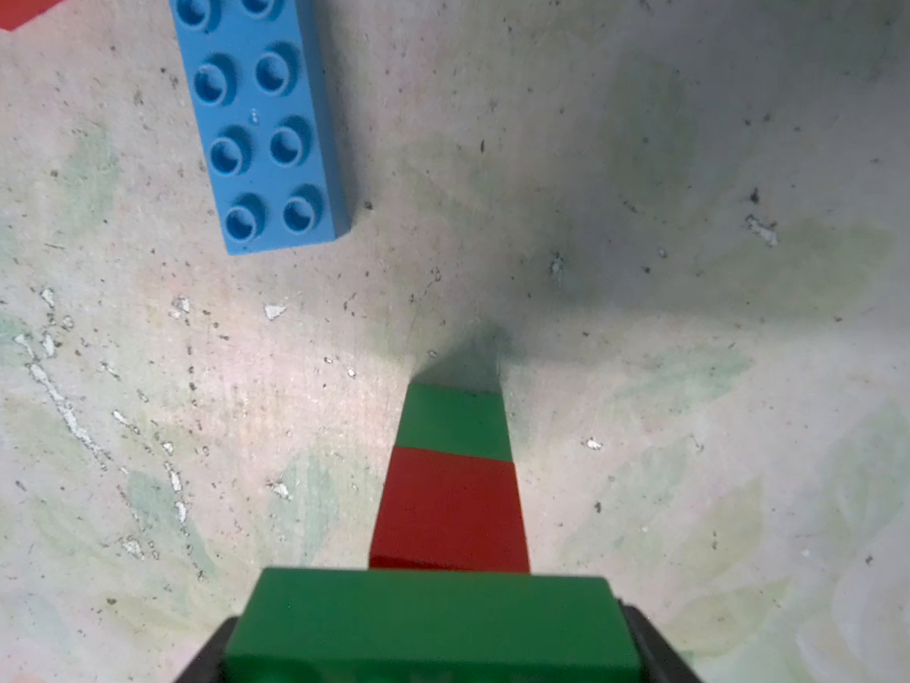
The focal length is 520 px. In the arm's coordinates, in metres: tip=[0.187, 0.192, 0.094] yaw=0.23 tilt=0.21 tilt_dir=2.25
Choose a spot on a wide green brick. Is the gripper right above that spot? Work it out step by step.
Wide green brick: at (432, 624)
Where the gripper would land: (421, 630)
Offset right in the picture: about 0.003 m
Offset up in the picture: about 0.015 m
Picture right, in the arm's axes = (cos(yaw), sin(yaw)) = (cos(0.23), sin(0.23)) = (0.974, 0.228)
Picture up, in the arm's axes = (-sin(yaw), cos(yaw)) = (-0.228, 0.974)
Move = offset right * picture right + offset up * picture up = 0.003 * (0.974, 0.228) + 0.015 * (-0.228, 0.974) = (0.000, 0.015) m
New position = tip + move = (0.187, 0.192) + (0.000, 0.015) = (0.187, 0.207) m
Distance to move = sqrt(0.000^2 + 0.015^2) = 0.015 m
Lined up (within 0.02 m)? 0.015 < 0.02, so yes
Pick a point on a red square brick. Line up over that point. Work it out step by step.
Red square brick: at (449, 511)
Where the gripper would land: (421, 630)
Offset right in the picture: about 0.005 m
Offset up in the picture: about 0.007 m
Picture right, in the arm's axes = (cos(yaw), sin(yaw)) = (cos(0.23), sin(0.23)) = (0.974, 0.228)
Picture up, in the arm's axes = (-sin(yaw), cos(yaw)) = (-0.228, 0.974)
Move = offset right * picture right + offset up * picture up = 0.005 * (0.974, 0.228) + 0.007 * (-0.228, 0.974) = (0.003, 0.008) m
New position = tip + move = (0.187, 0.192) + (0.003, 0.008) = (0.190, 0.200) m
Distance to move = sqrt(0.003^2 + 0.008^2) = 0.009 m
Lined up already (within 0.02 m)? 0.009 < 0.02, so yes
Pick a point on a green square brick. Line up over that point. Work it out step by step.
Green square brick: at (456, 419)
Where the gripper would land: (421, 630)
Offset right in the picture: about 0.005 m
Offset up in the picture: about 0.010 m
Picture right, in the arm's axes = (cos(yaw), sin(yaw)) = (cos(0.23), sin(0.23)) = (0.974, 0.228)
Picture up, in the arm's axes = (-sin(yaw), cos(yaw)) = (-0.228, 0.974)
Move = offset right * picture right + offset up * picture up = 0.005 * (0.974, 0.228) + 0.010 * (-0.228, 0.974) = (0.003, 0.011) m
New position = tip + move = (0.187, 0.192) + (0.003, 0.011) = (0.190, 0.203) m
Distance to move = sqrt(0.003^2 + 0.011^2) = 0.011 m
Lined up already (within 0.02 m)? 0.011 < 0.02, so yes
